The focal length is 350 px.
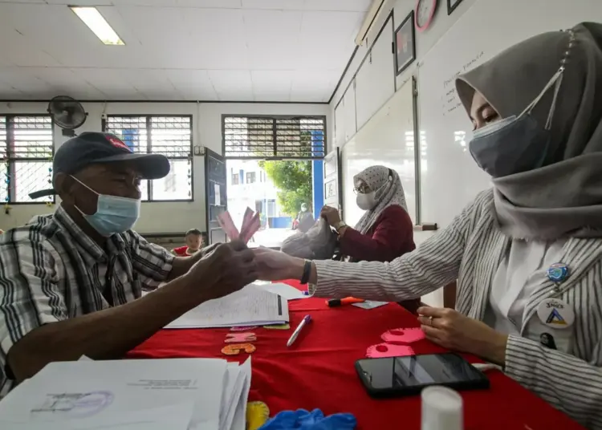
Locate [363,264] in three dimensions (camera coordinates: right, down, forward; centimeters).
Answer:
(21, 16, 115)

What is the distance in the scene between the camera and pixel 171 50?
4.07 metres

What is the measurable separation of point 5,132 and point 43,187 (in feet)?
3.41

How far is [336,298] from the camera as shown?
1.17 m

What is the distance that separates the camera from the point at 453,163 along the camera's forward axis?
2031 millimetres

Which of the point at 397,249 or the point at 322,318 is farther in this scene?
the point at 397,249

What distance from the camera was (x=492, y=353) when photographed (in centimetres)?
73

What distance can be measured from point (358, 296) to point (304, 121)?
5.40m

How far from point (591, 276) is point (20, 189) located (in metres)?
7.21

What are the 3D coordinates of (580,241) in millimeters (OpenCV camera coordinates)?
(633, 59, 787)

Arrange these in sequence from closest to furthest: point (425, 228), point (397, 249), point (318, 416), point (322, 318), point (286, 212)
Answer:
point (318, 416)
point (322, 318)
point (397, 249)
point (425, 228)
point (286, 212)

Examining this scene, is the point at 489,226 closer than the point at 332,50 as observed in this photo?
Yes

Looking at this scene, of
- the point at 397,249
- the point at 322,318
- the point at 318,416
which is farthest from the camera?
the point at 397,249

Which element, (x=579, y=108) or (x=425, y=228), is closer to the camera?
(x=579, y=108)

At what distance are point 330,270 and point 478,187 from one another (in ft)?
3.58

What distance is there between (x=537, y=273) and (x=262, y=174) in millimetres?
8956

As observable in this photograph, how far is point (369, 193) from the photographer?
237 centimetres

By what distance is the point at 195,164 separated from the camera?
5871 mm

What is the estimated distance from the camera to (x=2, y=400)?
47 centimetres

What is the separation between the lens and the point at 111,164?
48.6 inches

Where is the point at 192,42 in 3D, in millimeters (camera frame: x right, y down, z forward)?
(-1218, -1928, 3891)

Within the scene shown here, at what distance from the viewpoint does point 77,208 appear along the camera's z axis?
1.18 meters

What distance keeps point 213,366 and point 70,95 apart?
21.2ft
